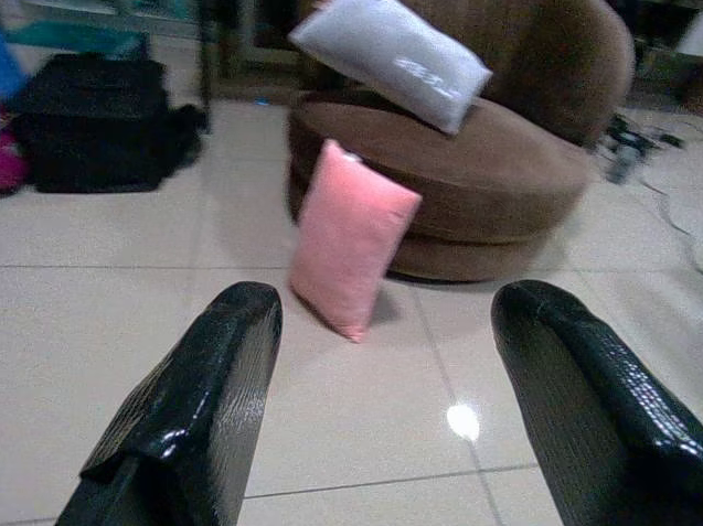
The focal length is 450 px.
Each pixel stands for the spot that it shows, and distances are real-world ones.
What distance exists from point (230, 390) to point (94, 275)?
113.1cm

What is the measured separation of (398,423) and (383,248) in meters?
0.34

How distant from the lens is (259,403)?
89mm

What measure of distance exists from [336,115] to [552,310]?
3.301 feet

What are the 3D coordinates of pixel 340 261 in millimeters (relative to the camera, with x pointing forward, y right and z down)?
(922, -23, -2)

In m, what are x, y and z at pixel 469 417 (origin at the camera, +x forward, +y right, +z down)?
(0.917, 0.240, 0.315)

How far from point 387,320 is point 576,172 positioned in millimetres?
552

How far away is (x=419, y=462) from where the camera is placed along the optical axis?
83.6 cm

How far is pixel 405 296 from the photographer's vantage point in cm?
114.6

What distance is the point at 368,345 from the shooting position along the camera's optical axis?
1012mm

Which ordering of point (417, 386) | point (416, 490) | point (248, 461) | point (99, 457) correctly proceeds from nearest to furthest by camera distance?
point (99, 457) < point (248, 461) < point (416, 490) < point (417, 386)

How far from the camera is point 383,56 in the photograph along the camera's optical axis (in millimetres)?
948

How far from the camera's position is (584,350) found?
0.07 meters

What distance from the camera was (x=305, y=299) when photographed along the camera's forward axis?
104.6 centimetres

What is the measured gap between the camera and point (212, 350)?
0.226 feet

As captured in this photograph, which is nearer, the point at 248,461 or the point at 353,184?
the point at 248,461

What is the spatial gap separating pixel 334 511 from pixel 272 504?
0.10 m

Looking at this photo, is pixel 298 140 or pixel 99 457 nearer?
pixel 99 457

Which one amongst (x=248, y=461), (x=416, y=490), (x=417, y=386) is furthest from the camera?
(x=417, y=386)

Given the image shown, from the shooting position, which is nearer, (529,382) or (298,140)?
(529,382)

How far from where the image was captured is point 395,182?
96.9 centimetres

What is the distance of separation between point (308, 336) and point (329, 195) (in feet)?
1.04

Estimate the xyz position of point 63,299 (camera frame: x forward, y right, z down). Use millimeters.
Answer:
(977, -621, 79)
